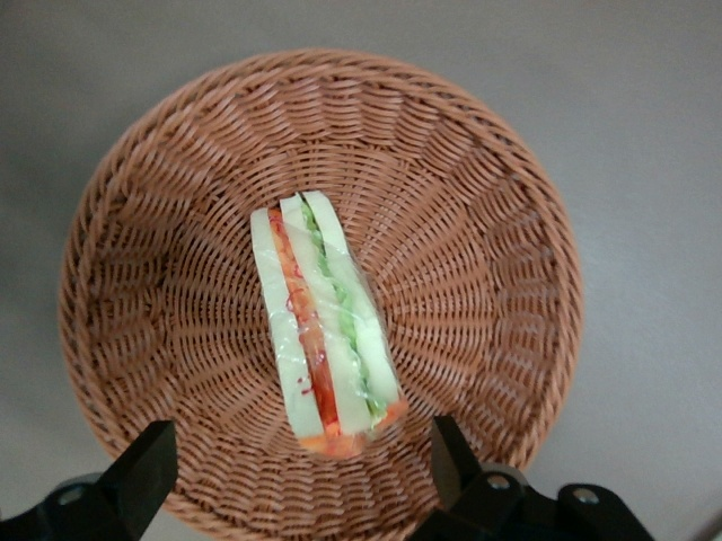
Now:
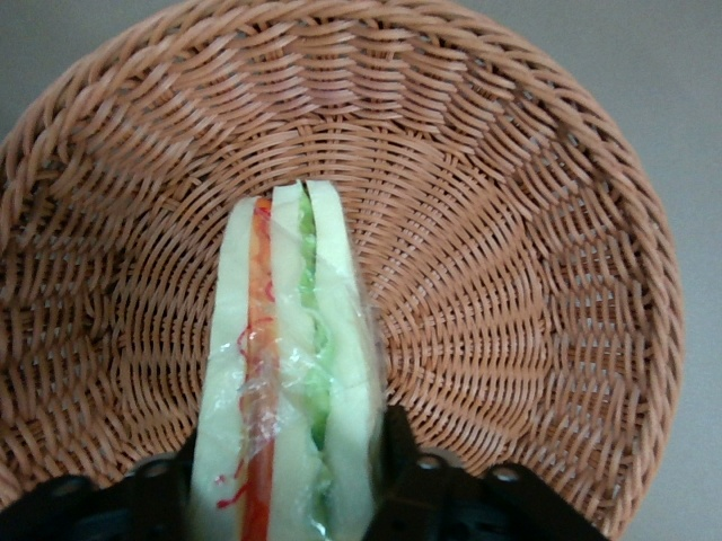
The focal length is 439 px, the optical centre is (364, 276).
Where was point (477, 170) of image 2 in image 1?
[425, 170]
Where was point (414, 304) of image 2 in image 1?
[384, 276]
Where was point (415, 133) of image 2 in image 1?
[375, 146]
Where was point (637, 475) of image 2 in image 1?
[554, 387]
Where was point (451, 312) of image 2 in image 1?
[413, 280]
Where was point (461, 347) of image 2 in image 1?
[423, 306]
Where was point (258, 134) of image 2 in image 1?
[258, 159]
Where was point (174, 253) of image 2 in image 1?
[204, 252]
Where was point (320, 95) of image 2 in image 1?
[300, 127]
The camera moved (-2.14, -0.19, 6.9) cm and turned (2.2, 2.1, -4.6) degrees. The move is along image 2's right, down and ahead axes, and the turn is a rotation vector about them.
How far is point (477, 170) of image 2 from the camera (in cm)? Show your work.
In image 1: (425, 170)
Lens distortion: small
With the camera's turn undone = (425, 170) rotated by (-2.2, -2.1, 4.6) degrees = (416, 193)
Shift in x = 416 − 477 = -61 px
Pixels from centre = 416 − 364 = 52 px
Depth = (focal length × move right − pixels from centre × move ahead) ÷ shift = (439 × (-2.14) − 52 × 6.9) ÷ (-61) = (-939.46 − 358.8) ÷ (-61) = -1298.26 ÷ (-61) = 21.3 cm
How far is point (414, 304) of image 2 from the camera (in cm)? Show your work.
In image 1: (384, 276)
Lens distortion: small
With the camera's turn undone = (384, 276) rotated by (-2.2, -2.1, 4.6) degrees = (367, 294)
Shift in x = 367 − 414 = -47 px
Pixels from centre = 367 − 364 = 3 px
Depth = (focal length × move right − pixels from centre × move ahead) ÷ shift = (439 × (-2.14) − 3 × 6.9) ÷ (-47) = (-939.46 − 20.7) ÷ (-47) = -960.16 ÷ (-47) = 20.4 cm
